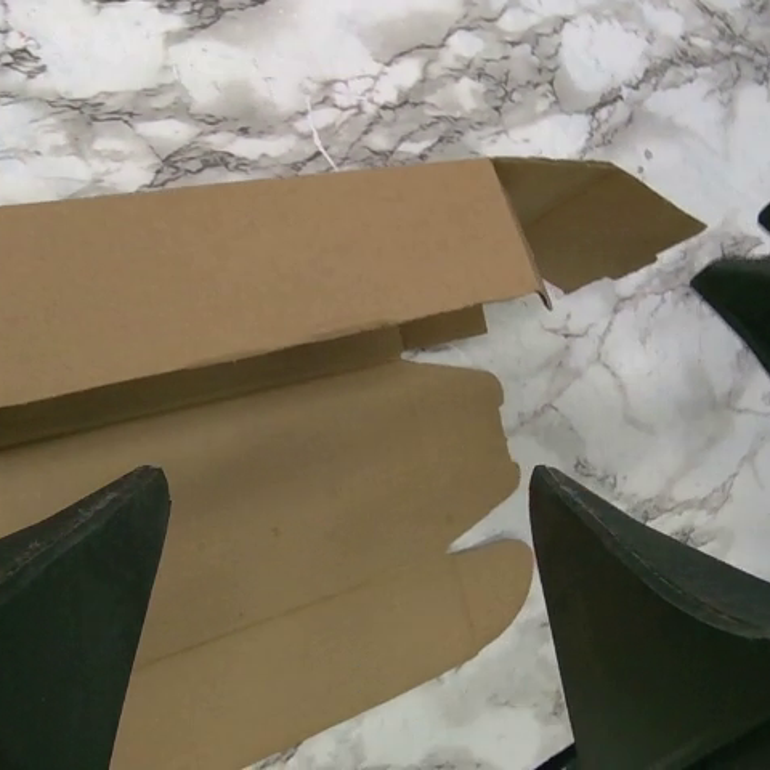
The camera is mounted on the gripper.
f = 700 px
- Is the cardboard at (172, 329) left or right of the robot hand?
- left
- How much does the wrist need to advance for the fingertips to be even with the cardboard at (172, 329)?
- 4.6 cm
